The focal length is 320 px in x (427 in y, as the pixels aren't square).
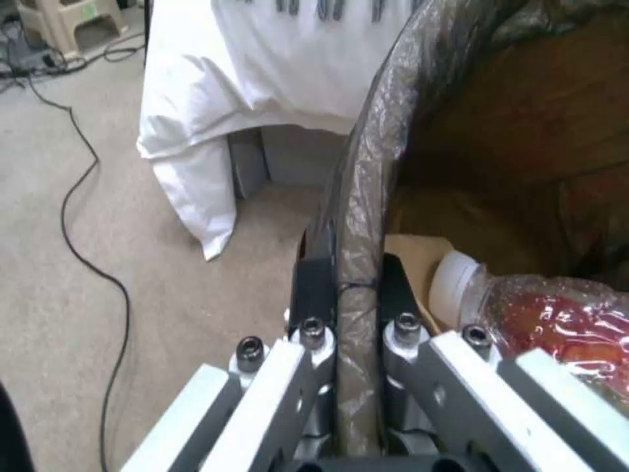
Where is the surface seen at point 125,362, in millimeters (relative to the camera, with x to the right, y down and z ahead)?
(-368, 185, 623)

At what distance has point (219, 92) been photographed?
0.622 m

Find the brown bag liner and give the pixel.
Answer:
[357,216]

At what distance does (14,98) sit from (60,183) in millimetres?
623

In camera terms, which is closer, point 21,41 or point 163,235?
point 163,235

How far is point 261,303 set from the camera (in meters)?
0.685

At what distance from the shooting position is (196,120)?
62.7 centimetres

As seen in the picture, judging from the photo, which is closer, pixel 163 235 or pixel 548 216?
pixel 548 216

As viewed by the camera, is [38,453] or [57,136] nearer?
[38,453]

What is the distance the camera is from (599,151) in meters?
0.205

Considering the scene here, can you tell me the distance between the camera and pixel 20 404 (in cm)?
58.5

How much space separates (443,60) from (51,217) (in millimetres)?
1070

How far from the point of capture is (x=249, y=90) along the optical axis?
63.3 centimetres

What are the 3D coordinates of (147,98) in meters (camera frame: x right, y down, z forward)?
(-0.321, -0.203, 0.618)

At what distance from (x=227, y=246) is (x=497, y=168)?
0.647m

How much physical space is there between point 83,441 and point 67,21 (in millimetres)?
1525

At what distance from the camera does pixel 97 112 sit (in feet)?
3.905

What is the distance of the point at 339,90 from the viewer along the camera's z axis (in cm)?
56.3
